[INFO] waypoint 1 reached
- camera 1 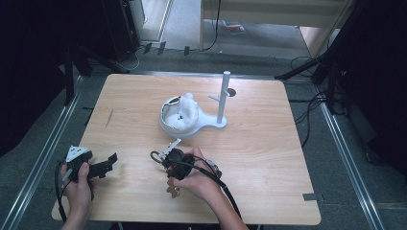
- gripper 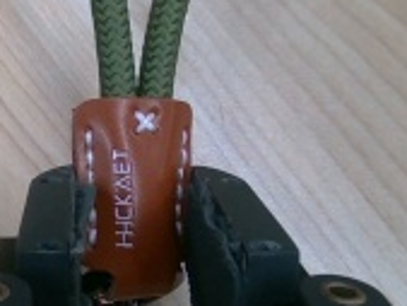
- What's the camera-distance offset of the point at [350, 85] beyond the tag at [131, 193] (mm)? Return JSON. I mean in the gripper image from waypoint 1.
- {"value_mm": 63}
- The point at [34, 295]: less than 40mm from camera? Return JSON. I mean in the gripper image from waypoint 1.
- {"value": false}
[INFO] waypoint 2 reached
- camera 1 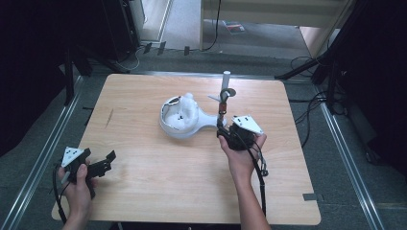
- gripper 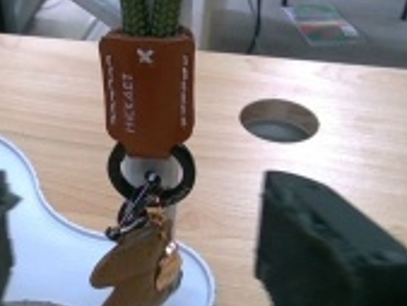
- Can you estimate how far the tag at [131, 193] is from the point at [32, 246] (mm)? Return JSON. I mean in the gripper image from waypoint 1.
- {"value_mm": 24}
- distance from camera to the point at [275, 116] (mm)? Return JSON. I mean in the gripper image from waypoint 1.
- {"value_mm": 149}
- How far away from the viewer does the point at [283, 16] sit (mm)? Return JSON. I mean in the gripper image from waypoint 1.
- {"value_mm": 156}
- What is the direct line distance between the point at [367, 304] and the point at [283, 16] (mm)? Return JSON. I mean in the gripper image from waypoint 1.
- {"value_mm": 101}
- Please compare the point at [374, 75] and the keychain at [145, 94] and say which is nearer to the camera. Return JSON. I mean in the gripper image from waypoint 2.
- {"value": "keychain at [145, 94]"}
